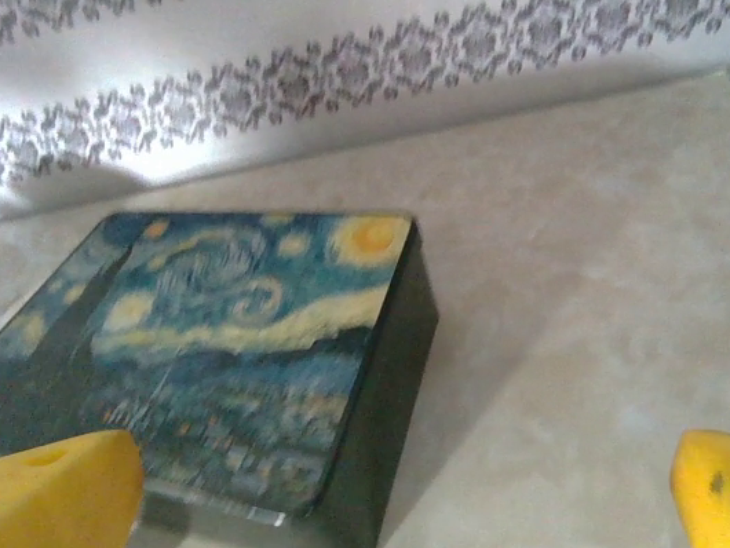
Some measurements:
left/right shift for the painted starry-night box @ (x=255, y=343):
left by 7.5 cm
TCP to the painted starry-night box along tool axis:
15.8 cm
